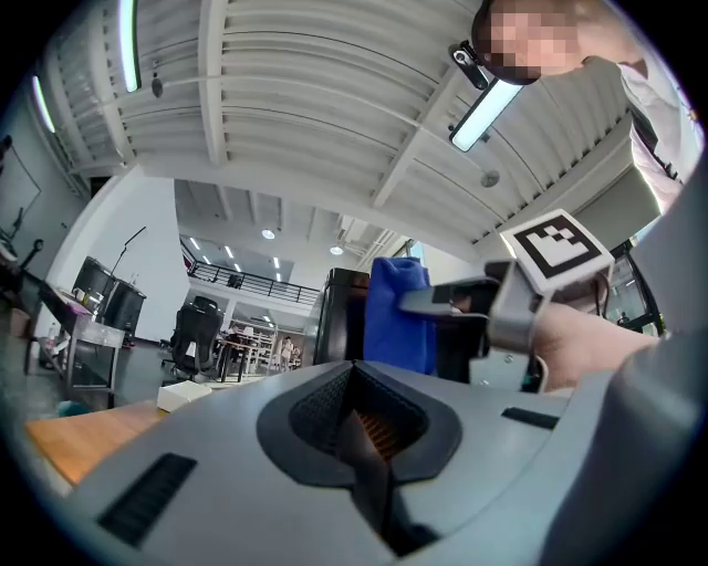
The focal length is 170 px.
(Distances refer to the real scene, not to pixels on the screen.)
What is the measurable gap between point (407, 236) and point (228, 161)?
2.51 m

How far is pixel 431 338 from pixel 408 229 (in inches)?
85.25

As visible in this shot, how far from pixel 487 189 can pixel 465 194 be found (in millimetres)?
310

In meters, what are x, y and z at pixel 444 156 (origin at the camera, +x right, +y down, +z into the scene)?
(0.977, -1.288, 1.377)

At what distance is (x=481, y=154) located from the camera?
1.23 metres

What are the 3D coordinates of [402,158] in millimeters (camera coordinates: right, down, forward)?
(476, -1122, 1315)

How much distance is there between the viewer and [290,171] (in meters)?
1.70

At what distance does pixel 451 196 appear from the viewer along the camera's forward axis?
71.71 inches

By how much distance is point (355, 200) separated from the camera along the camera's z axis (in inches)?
73.91

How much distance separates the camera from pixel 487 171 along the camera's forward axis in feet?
3.63

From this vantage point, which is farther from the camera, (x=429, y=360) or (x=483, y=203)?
(x=483, y=203)

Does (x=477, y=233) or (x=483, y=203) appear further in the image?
(x=477, y=233)

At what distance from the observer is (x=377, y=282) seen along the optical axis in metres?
0.20

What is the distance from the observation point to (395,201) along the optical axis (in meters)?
2.06

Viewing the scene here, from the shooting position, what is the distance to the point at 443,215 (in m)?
2.13

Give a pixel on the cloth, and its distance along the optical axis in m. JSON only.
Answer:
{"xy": [398, 315], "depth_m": 0.180}

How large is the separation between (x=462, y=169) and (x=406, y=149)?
0.79 meters
